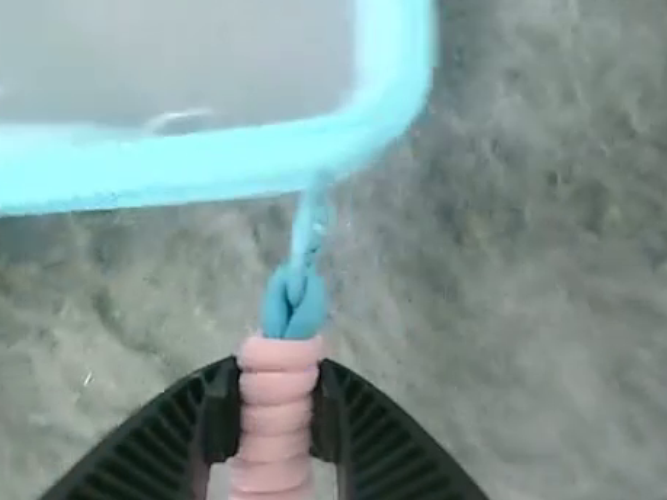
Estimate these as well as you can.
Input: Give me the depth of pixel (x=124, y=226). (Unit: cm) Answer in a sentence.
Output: The camera sees pixel (x=124, y=226) at a depth of 18.0cm.
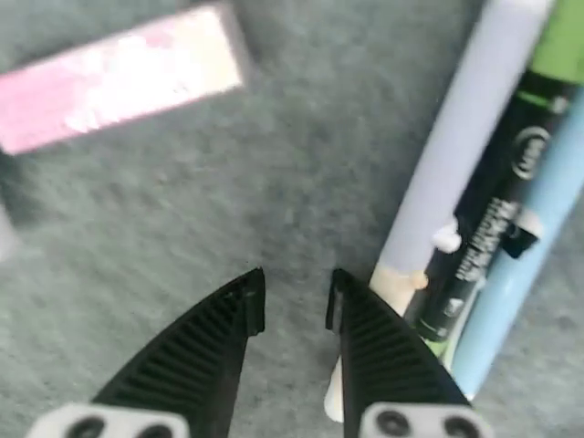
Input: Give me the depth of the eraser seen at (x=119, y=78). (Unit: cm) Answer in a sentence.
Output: The camera sees the eraser seen at (x=119, y=78) at a depth of 8.4cm.
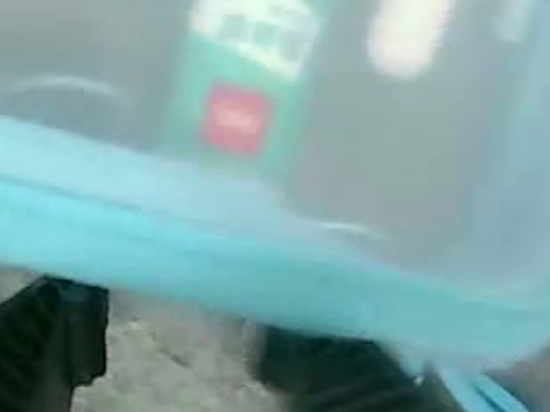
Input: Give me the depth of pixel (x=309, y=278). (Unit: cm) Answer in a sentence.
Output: The camera sees pixel (x=309, y=278) at a depth of 11.3cm.
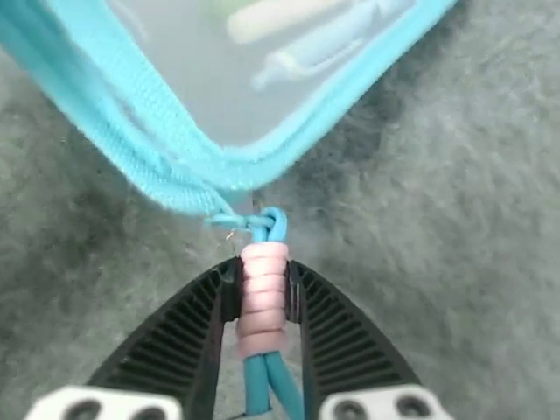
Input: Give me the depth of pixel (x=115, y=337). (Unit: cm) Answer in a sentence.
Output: The camera sees pixel (x=115, y=337) at a depth of 17.1cm.
